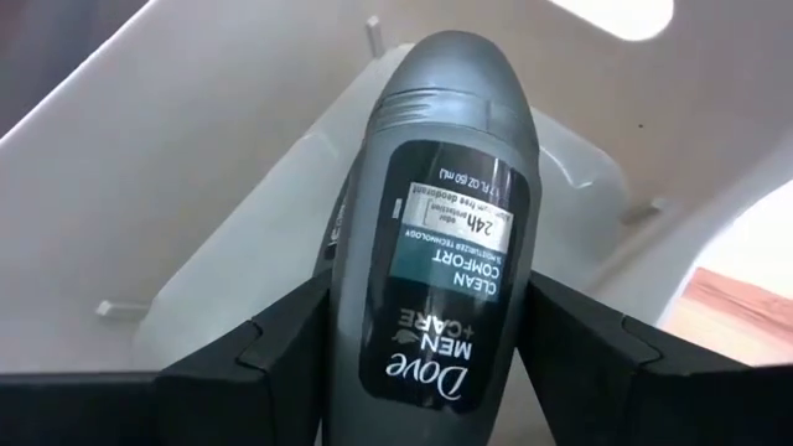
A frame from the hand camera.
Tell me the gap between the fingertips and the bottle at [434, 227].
36 mm in a straight line.
